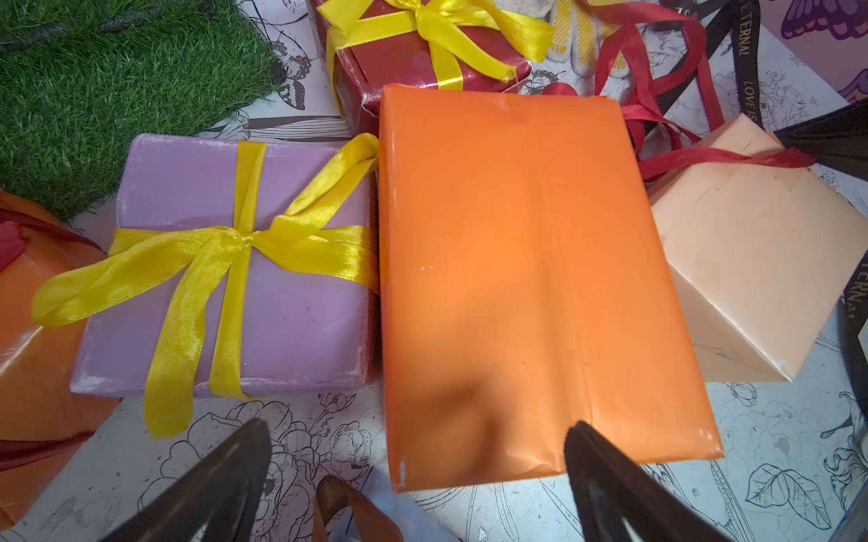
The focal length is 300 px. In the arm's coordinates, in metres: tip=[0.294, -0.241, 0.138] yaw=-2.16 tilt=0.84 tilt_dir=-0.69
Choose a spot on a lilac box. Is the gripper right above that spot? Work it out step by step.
Lilac box: pixel (312, 317)
Going straight down, the gripper lands at: (413, 429)
Error right in the image ≈ -0.049 m
Error up in the image ≈ 0.044 m
Image right, in the arm's axes = (cos(yaw), sin(yaw)) = (cos(-2.16), sin(-2.16)) = (-0.556, -0.831)
Image up, in the arm's axes = (-sin(yaw), cos(yaw)) = (0.831, -0.556)
Move = error right · image right + error up · image up = -0.049 · (-0.556, -0.831) + 0.044 · (0.831, -0.556) = (0.064, 0.016) m
New position = tip + move = (0.294, -0.241) + (0.064, 0.016) = (0.358, -0.225) m
Distance to move = √(0.064² + 0.016²) = 0.066 m
Lined up (within 0.02 m)? 0.066 ≥ 0.02, so no
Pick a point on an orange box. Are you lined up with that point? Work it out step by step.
Orange box: pixel (535, 328)
Going straight down, the gripper lands at: (413, 429)
Error right in the image ≈ 0.051 m
Error up in the image ≈ 0.035 m
Image right, in the arm's axes = (cos(yaw), sin(yaw)) = (cos(-2.16), sin(-2.16)) = (-0.556, -0.831)
Image up, in the arm's axes = (-sin(yaw), cos(yaw)) = (0.831, -0.556)
Move = error right · image right + error up · image up = 0.051 · (-0.556, -0.831) + 0.035 · (0.831, -0.556) = (0.001, -0.062) m
New position = tip + move = (0.294, -0.241) + (0.001, -0.062) = (0.295, -0.303) m
Distance to move = √(0.001² + (-0.062)²) = 0.062 m
Lined up (within 0.02 m)? 0.062 ≥ 0.02, so no
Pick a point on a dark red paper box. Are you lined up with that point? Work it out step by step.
Dark red paper box: pixel (387, 61)
Going straight down, the gripper lands at: (413, 429)
Error right in the image ≈ -0.018 m
Error up in the image ≈ 0.208 m
Image right, in the arm's axes = (cos(yaw), sin(yaw)) = (cos(-2.16), sin(-2.16)) = (-0.556, -0.831)
Image up, in the arm's axes = (-sin(yaw), cos(yaw)) = (0.831, -0.556)
Move = error right · image right + error up · image up = -0.018 · (-0.556, -0.831) + 0.208 · (0.831, -0.556) = (0.183, -0.101) m
New position = tip + move = (0.294, -0.241) + (0.183, -0.101) = (0.477, -0.342) m
Distance to move = √(0.183² + (-0.101)²) = 0.209 m
Lined up (within 0.02 m)? 0.209 ≥ 0.02, so no
